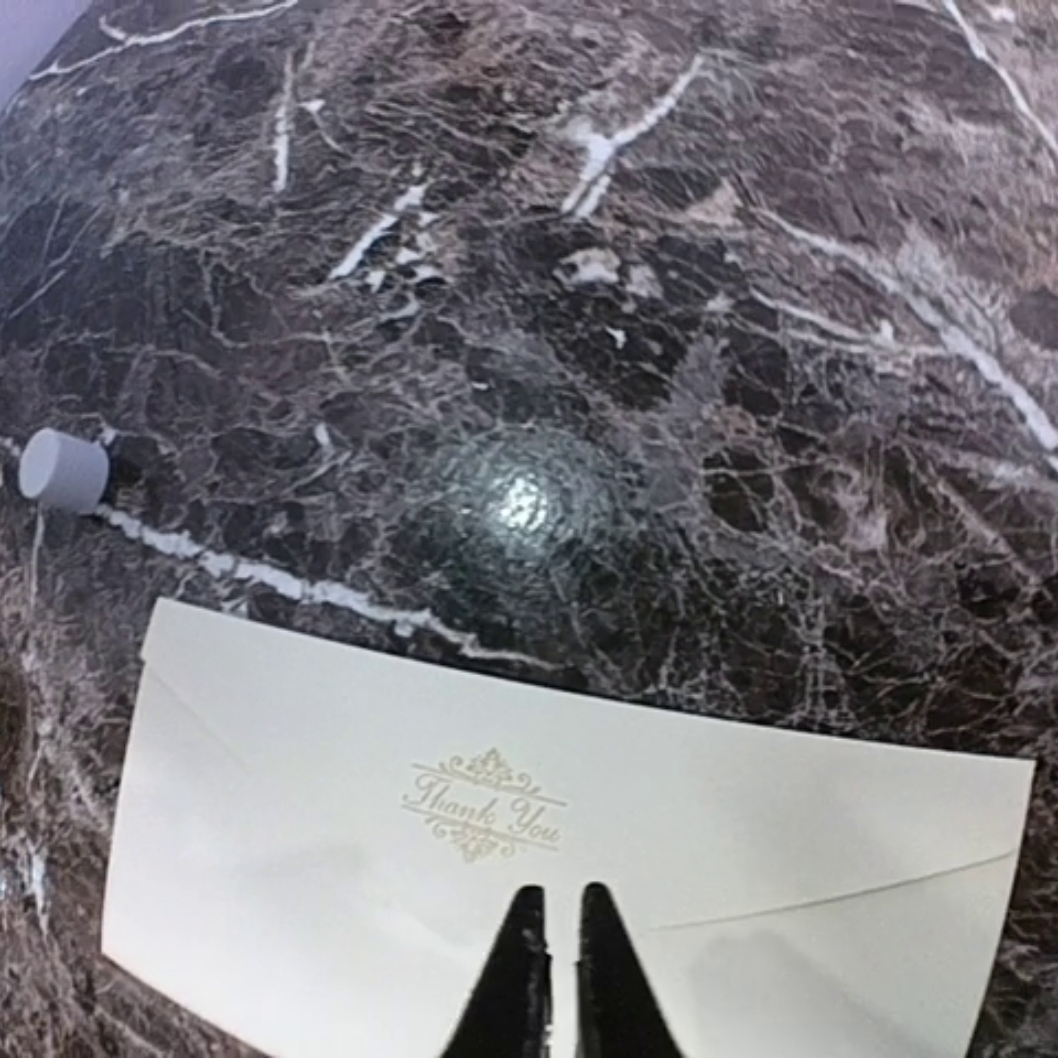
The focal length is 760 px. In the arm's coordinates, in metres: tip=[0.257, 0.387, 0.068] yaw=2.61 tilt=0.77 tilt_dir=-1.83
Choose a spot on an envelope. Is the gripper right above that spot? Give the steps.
Envelope: pixel (338, 814)
Going straight down, the gripper lands at: (630, 861)
Offset right in the image ~ -0.068 m
Offset up in the image ~ 0.007 m
Image right, in the arm's axes = (cos(yaw), sin(yaw)) = (cos(2.61), sin(2.61)) = (-0.862, 0.507)
Image up, in the arm's axes = (-sin(yaw), cos(yaw)) = (-0.507, -0.862)
Move = offset right * image right + offset up * image up = -0.068 * (-0.862, 0.507) + 0.007 * (-0.507, -0.862) = (0.055, -0.041) m
New position = tip + move = (0.257, 0.387) + (0.055, -0.041) = (0.312, 0.346) m
Length of the move = sqrt(0.055**2 + (-0.041)**2) = 0.069 m
Lined up (within 0.02 m)? 0.069 >= 0.02, so no
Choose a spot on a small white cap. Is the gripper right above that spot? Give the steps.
Small white cap: pixel (62, 474)
Going straight down, the gripper lands at: (630, 861)
Offset right in the image ~ -0.169 m
Offset up in the image ~ 0.099 m
Image right, in the arm's axes = (cos(yaw), sin(yaw)) = (cos(2.61), sin(2.61)) = (-0.862, 0.507)
Image up, in the arm's axes = (-sin(yaw), cos(yaw)) = (-0.507, -0.862)
Move = offset right * image right + offset up * image up = -0.169 * (-0.862, 0.507) + 0.099 * (-0.507, -0.862) = (0.095, -0.171) m
New position = tip + move = (0.257, 0.387) + (0.095, -0.171) = (0.352, 0.216) m
Length of the move = sqrt(0.095**2 + (-0.171)**2) = 0.196 m
Lined up (within 0.02 m)? 0.196 >= 0.02, so no
